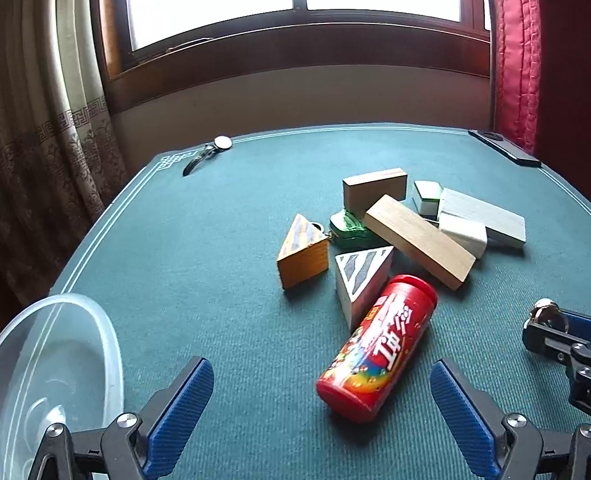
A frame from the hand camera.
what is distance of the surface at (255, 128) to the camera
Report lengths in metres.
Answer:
Its depth is about 0.712 metres.
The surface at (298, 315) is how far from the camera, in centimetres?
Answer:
19.1 centimetres from the camera.
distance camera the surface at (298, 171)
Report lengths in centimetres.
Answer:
I'd estimate 37.4 centimetres.
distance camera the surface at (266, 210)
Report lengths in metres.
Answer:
I'd say 0.305 metres.
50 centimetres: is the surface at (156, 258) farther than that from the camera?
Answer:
No.
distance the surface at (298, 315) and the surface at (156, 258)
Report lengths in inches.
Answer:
I get 6.5 inches.
